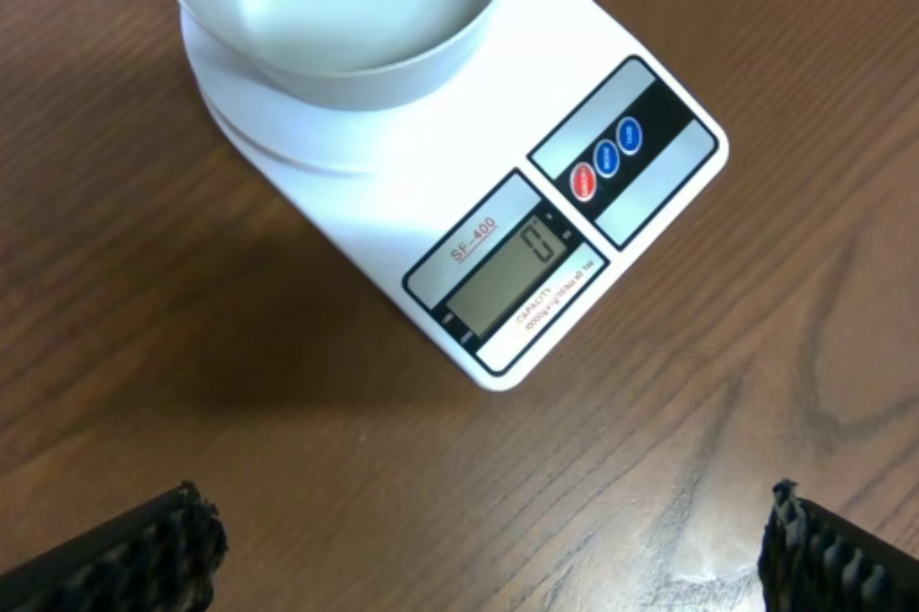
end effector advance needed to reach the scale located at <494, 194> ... 0.163 m
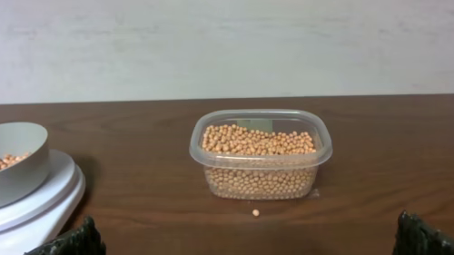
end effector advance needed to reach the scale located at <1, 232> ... 0.150 m
